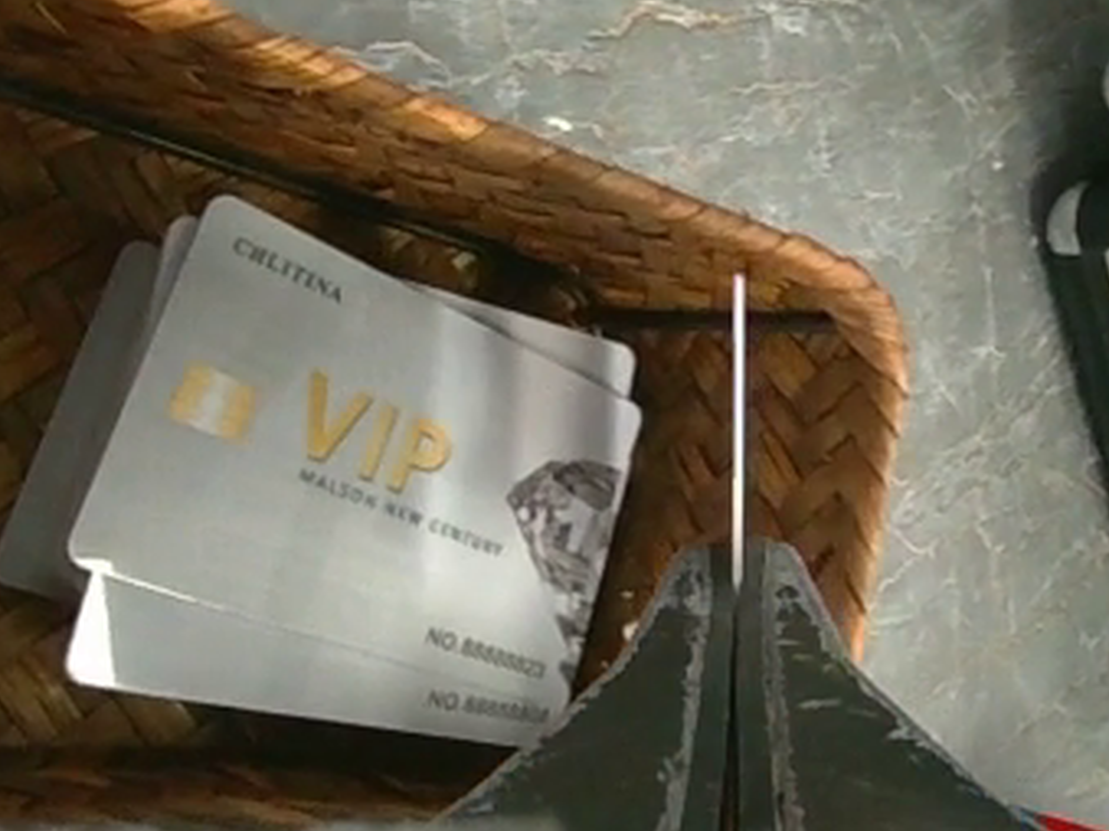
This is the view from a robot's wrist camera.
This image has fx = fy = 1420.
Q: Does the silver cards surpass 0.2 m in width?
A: No.
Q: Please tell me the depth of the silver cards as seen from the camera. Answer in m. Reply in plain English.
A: It's roughly 0.208 m from the lens.
